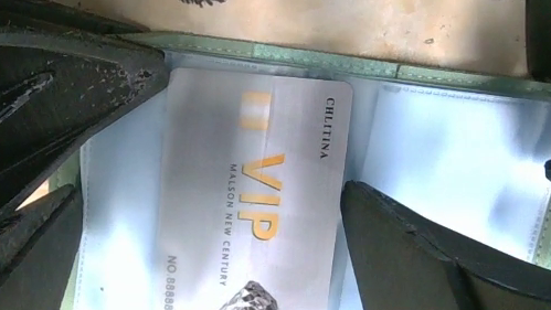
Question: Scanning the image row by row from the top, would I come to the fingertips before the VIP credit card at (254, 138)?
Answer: No.

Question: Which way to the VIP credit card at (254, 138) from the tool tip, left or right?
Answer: Right.

